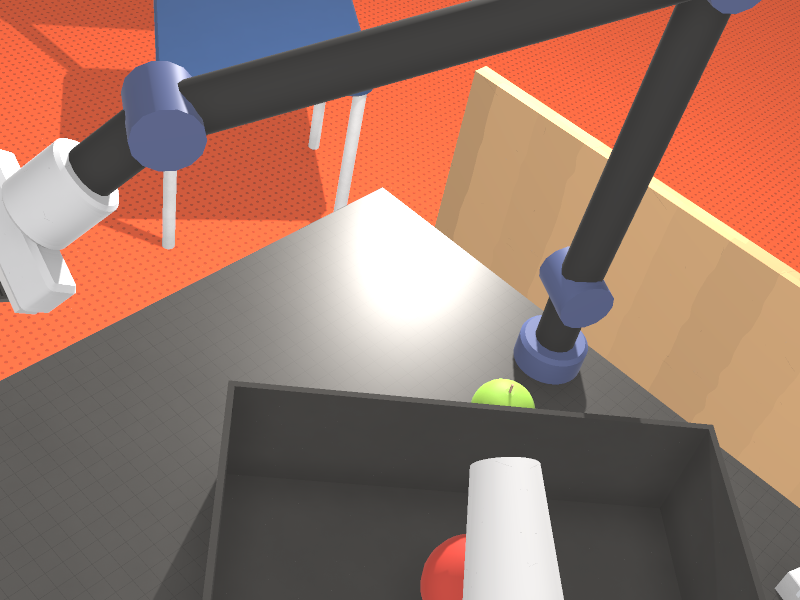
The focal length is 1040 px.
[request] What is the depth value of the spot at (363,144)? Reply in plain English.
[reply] I'd estimate 274.0 centimeters.
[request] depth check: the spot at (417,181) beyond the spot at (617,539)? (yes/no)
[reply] yes
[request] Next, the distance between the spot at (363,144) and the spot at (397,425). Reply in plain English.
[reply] About 196.7 centimeters.
